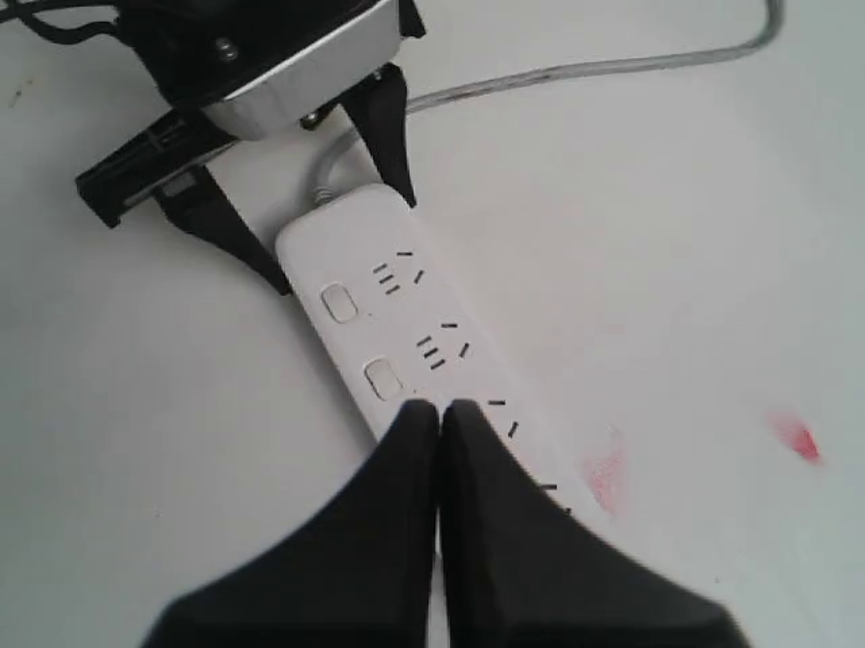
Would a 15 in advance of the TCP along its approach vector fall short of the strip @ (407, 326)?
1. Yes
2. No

2

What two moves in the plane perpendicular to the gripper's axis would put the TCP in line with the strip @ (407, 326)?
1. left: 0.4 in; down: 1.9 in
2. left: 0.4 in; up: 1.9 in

1

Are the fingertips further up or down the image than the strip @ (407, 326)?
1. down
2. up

1

